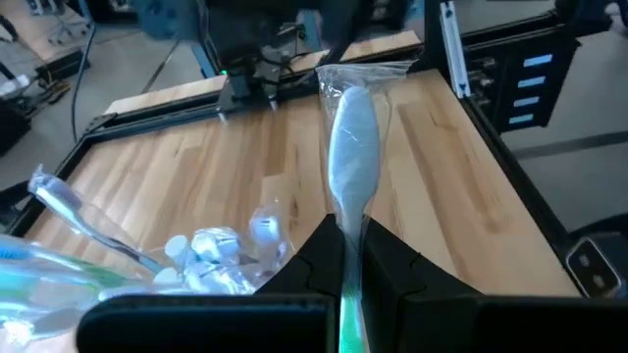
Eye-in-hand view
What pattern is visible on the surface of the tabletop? Wood-grain strips
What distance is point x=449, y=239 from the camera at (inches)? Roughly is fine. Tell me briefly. I'd estimate 14 in.
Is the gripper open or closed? The gripper is closed on an object.
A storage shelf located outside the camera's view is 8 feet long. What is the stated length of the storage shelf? 8 feet
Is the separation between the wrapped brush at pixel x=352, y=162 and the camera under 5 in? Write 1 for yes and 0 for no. 1
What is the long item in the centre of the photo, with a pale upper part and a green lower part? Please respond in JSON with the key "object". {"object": "toothbrush"}
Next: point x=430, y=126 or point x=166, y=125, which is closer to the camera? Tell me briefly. It's point x=430, y=126.
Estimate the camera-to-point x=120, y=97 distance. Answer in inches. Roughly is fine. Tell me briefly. 121 in, roughly.
